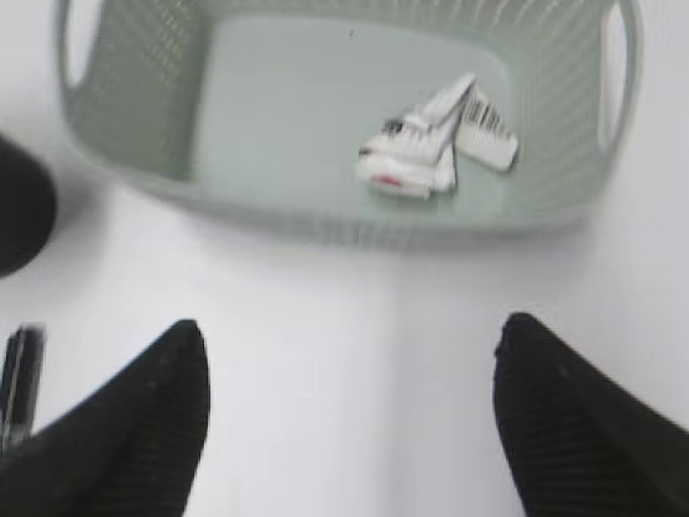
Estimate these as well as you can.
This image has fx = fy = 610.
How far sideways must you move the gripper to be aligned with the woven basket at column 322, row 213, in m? 0.010 m left.
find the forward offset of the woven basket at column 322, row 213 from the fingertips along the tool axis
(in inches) Approximately 4.1 in.
